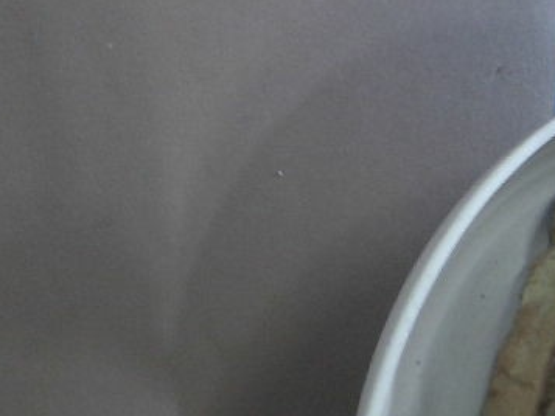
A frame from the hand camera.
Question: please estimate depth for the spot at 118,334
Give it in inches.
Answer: Depth: 7.0 inches.

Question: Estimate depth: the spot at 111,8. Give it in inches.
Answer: 6.6 inches or so.

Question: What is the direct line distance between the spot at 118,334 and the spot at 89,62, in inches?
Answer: ~2.6 inches

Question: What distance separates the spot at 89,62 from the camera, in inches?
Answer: It's roughly 6.6 inches from the lens.

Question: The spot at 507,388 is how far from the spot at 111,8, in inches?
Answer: Estimated: 5.1 inches.

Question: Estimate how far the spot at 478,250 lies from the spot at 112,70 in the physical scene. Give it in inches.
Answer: About 3.9 inches apart.

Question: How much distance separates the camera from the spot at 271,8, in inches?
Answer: I'd say 7.2 inches.

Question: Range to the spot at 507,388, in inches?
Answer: The camera is 6.7 inches from the spot at 507,388.

